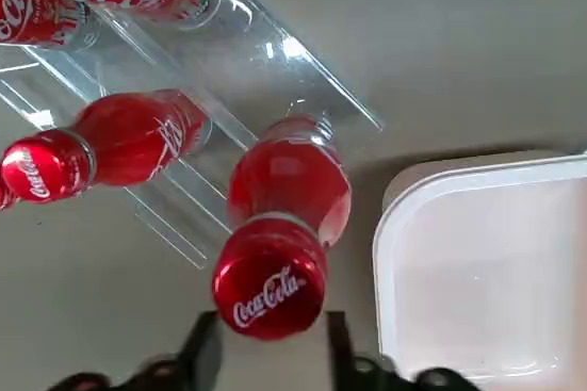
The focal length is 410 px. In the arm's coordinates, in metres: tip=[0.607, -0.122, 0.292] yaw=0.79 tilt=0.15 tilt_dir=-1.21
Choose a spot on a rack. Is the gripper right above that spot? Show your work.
Rack: pixel (288, 47)
Going straight down, the gripper lands at: (308, 167)
Gap right in the image ≈ -0.019 m
Gap up in the image ≈ 0.118 m
Image right, in the arm's axes = (cos(yaw), sin(yaw)) = (cos(0.79), sin(0.79)) = (0.704, 0.710)
Image up, in the arm's axes = (-sin(yaw), cos(yaw)) = (-0.710, 0.704)
Move = gap right × image right + gap up × image up = -0.019 × (0.704, 0.710) + 0.118 × (-0.710, 0.704) = (-0.097, 0.070) m
New position = tip + move = (0.607, -0.122) + (-0.097, 0.070) = (0.510, -0.052) m
Distance to move = √((-0.097)² + 0.070²) = 0.120 m
Lined up (within 0.02 m)? 0.120 ≥ 0.02, so no
